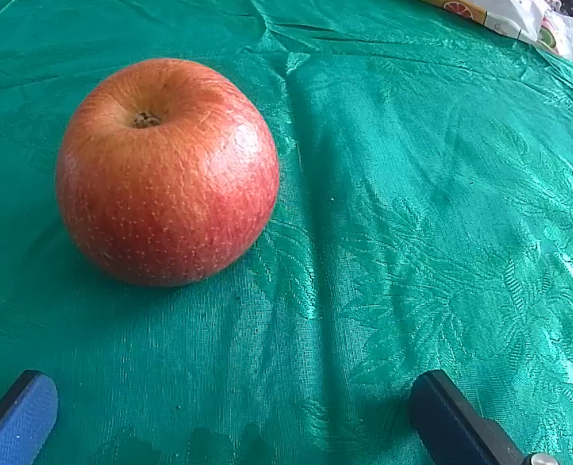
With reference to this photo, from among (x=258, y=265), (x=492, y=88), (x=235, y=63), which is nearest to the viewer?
(x=258, y=265)

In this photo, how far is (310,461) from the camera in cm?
10.0

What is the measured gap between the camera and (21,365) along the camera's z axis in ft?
0.342

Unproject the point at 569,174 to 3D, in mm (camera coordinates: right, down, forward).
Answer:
(162, -35, 196)

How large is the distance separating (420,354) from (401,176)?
0.079m

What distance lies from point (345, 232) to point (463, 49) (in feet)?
0.723

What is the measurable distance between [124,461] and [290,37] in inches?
9.76

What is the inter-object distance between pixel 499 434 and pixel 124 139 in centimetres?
11.3

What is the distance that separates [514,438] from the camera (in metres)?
0.106

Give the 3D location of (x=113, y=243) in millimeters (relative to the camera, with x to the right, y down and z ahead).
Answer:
(-43, 3, 98)

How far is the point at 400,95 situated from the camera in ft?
0.711

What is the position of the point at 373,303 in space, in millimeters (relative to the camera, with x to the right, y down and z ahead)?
(29, 23, 133)

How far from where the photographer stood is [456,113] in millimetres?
213

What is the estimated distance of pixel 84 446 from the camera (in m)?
0.093

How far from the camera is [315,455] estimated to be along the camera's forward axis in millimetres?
101

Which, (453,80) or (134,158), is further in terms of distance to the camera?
(453,80)

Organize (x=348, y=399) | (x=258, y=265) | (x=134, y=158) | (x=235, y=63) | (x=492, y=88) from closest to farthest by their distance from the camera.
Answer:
1. (x=134, y=158)
2. (x=348, y=399)
3. (x=258, y=265)
4. (x=235, y=63)
5. (x=492, y=88)

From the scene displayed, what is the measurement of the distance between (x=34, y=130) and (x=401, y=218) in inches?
6.83

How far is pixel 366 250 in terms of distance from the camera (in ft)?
0.479

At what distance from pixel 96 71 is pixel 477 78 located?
0.241 m

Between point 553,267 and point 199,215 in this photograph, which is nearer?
point 199,215

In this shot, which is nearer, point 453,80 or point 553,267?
point 553,267

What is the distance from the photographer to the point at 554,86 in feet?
0.885
